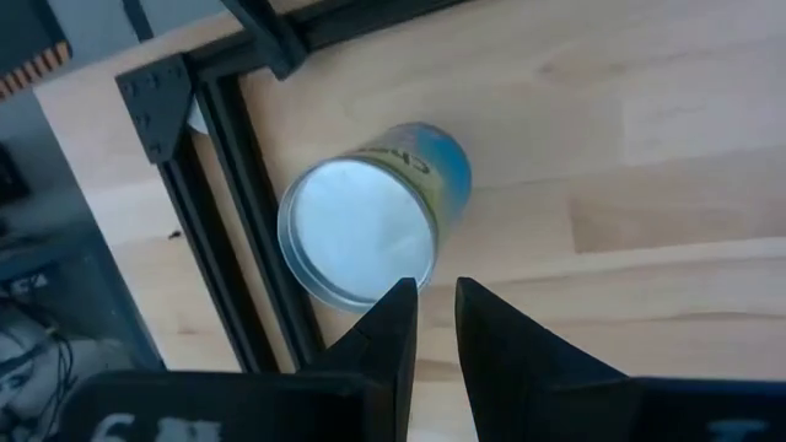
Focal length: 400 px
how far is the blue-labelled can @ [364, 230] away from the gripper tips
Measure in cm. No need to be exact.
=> ~5 cm
